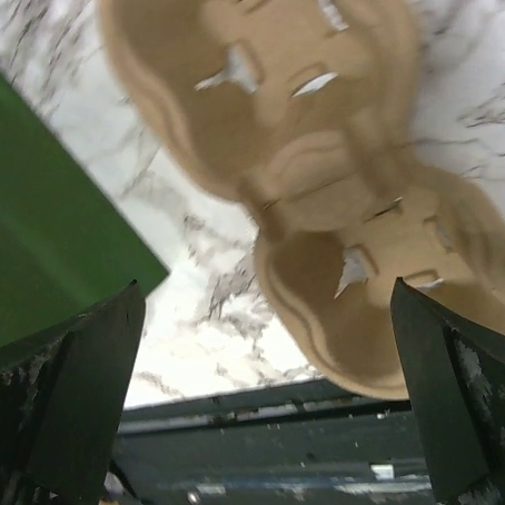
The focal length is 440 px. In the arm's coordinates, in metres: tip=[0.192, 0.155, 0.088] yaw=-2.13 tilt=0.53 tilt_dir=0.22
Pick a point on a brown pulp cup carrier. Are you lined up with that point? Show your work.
Brown pulp cup carrier: pixel (273, 79)
Spot straight below the gripper: (311, 236)
Gap right in the picture ≈ -0.029 m
Gap up in the picture ≈ 0.059 m
Picture right, in the arm's axes = (cos(yaw), sin(yaw)) = (cos(-2.13), sin(-2.13)) = (-0.531, -0.848)
Picture up, in the arm's axes = (-sin(yaw), cos(yaw)) = (0.848, -0.531)
Move = gap right * picture right + gap up * picture up = -0.029 * (-0.531, -0.848) + 0.059 * (0.848, -0.531) = (0.065, -0.007) m
Goal = tip + move = (0.192, 0.155) + (0.065, -0.007) = (0.257, 0.148) m
Length of the move = sqrt(0.065^2 + (-0.007)^2) = 0.065 m
Lined up (within 0.02 m)? 0.065 >= 0.02, so no
